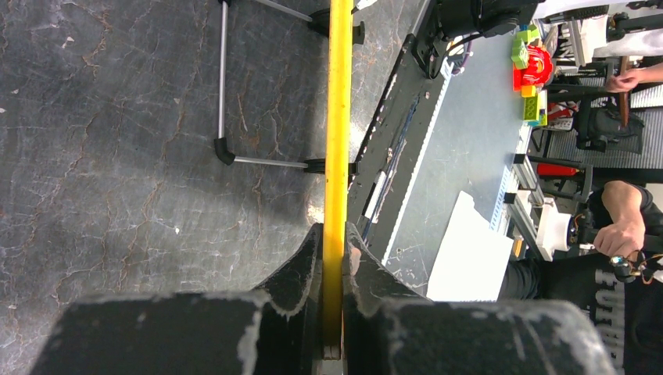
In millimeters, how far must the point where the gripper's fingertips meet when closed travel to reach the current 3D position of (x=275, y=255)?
220

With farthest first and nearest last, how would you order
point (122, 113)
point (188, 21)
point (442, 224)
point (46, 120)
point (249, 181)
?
point (442, 224)
point (249, 181)
point (188, 21)
point (122, 113)
point (46, 120)

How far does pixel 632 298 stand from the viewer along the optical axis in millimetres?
863

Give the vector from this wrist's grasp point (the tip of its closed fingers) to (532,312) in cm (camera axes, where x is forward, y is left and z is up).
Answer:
(-11.5, -2.2, 0.6)

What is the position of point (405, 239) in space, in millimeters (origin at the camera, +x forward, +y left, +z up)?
(522, -106, -79)

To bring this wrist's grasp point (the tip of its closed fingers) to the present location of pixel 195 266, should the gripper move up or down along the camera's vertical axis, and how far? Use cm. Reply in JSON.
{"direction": "down", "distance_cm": 4.9}

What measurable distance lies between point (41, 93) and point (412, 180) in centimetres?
44.0

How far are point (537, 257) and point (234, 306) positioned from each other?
120.2cm

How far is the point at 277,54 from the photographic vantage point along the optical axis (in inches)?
13.31

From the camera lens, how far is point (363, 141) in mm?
441

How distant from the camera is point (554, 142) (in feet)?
12.81

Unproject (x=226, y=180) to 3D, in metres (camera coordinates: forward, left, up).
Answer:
(0.308, 0.101, 0.007)

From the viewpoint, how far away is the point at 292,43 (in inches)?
13.76

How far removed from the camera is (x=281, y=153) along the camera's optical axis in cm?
35.0

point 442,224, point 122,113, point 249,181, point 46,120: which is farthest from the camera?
point 442,224

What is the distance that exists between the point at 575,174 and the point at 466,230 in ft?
12.59

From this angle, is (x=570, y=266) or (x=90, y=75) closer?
(x=90, y=75)

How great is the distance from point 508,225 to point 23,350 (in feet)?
2.99

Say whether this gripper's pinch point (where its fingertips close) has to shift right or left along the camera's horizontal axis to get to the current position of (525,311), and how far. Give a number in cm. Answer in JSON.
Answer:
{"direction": "right", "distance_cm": 2.1}

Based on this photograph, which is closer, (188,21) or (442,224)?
(188,21)

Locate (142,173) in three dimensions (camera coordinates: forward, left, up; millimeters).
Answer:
(259, 150, 12)

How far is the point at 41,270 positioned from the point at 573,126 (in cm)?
442.5

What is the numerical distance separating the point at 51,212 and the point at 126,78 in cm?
10.6

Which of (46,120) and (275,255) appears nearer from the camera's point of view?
(46,120)

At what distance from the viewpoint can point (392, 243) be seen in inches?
19.69

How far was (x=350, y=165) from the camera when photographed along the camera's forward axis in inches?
16.78

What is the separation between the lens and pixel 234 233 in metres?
0.32
